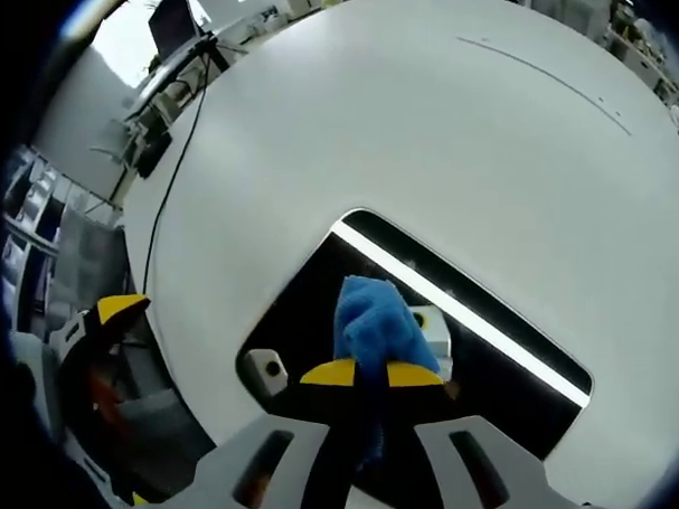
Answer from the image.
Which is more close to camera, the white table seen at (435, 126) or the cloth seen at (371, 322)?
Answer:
The cloth.
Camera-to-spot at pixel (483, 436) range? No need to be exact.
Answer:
4 cm.
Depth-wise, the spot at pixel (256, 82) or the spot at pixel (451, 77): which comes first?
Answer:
The spot at pixel (451, 77).
